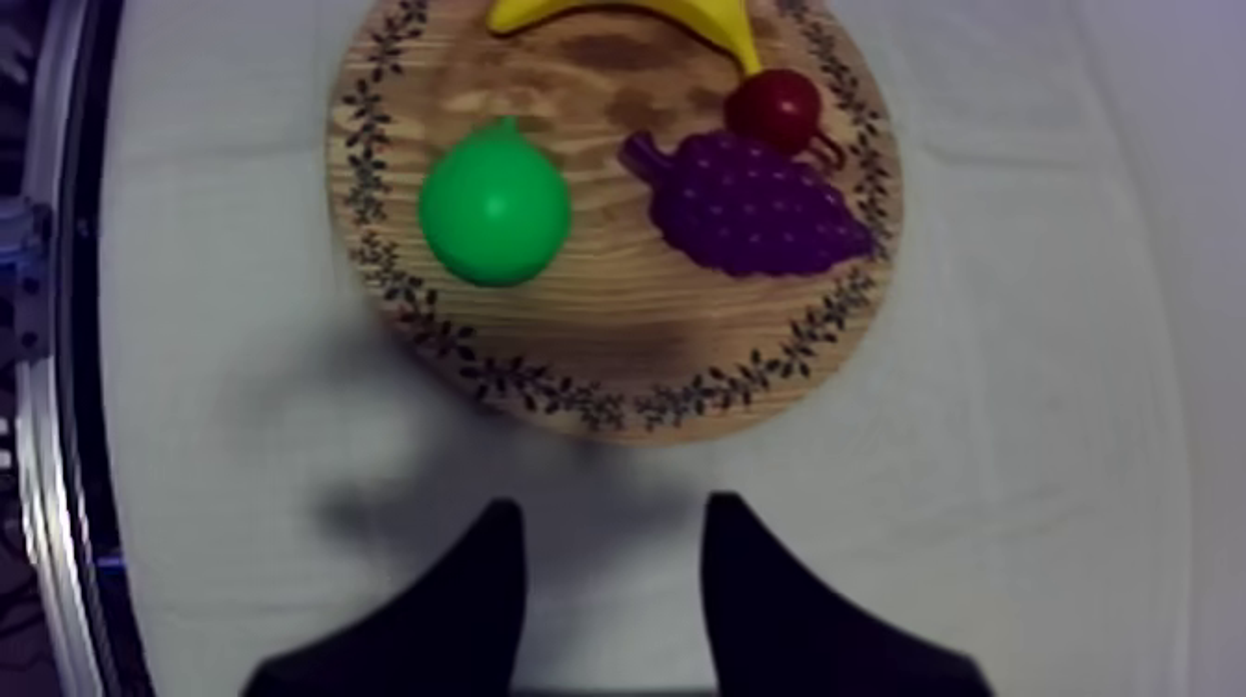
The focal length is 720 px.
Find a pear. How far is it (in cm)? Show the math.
Pixel: (495, 202)
Edges: (439, 259), (551, 162)
Size in pixels = √((551 - 439)² + (259 - 162)²) = 148 px
Physical size ≈ 6.0 cm
Depth = focal length × physical size / size in pixels = 720 × 6.0 / 148 = 29.2 cm
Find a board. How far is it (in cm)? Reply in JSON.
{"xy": [612, 316], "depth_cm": 33.6}
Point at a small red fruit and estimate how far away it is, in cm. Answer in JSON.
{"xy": [775, 106], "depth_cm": 33.0}
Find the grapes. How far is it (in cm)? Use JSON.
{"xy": [750, 201], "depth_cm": 31.0}
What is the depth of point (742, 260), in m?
0.330
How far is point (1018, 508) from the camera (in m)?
0.389
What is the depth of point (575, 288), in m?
0.334
